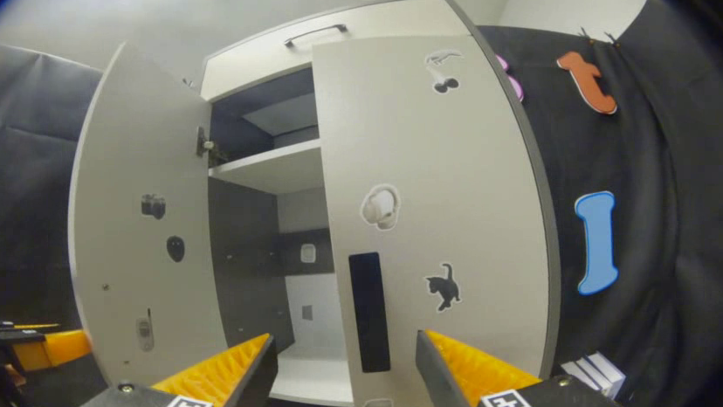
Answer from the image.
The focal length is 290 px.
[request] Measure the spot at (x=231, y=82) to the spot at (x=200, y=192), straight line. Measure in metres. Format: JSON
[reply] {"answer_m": 0.239}
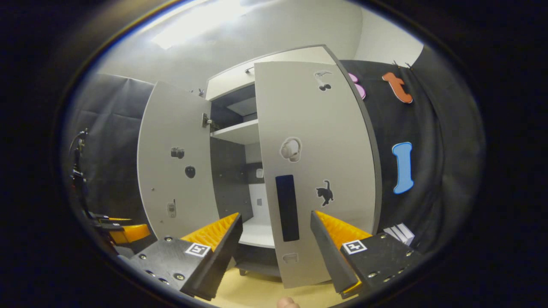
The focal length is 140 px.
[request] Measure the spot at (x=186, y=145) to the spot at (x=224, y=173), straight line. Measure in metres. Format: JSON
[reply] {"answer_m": 0.216}
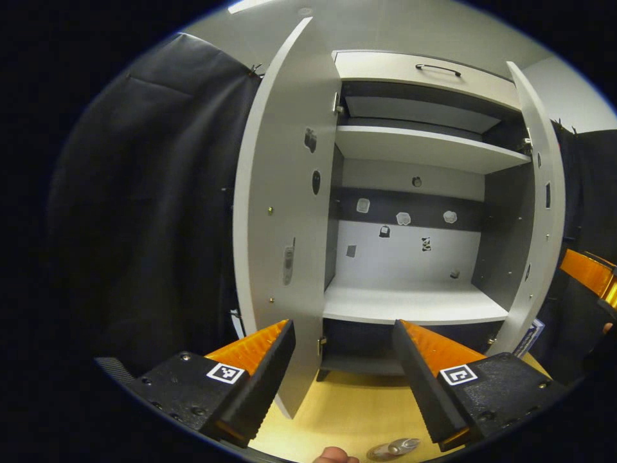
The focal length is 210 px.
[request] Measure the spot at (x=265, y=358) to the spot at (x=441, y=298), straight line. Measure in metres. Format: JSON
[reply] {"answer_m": 0.526}
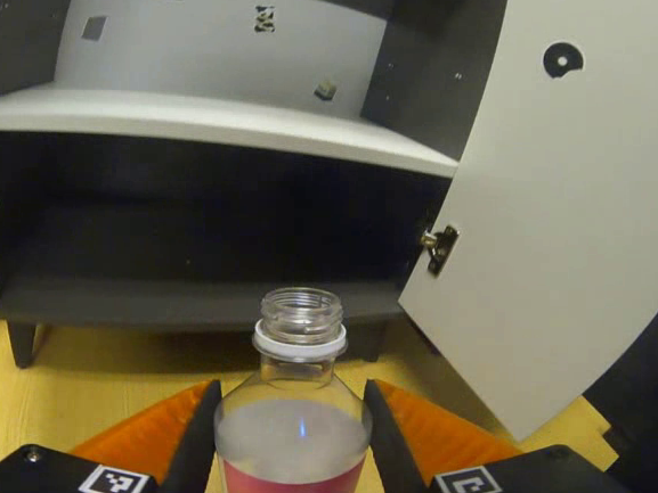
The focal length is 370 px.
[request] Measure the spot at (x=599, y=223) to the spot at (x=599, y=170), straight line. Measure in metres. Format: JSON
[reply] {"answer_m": 0.048}
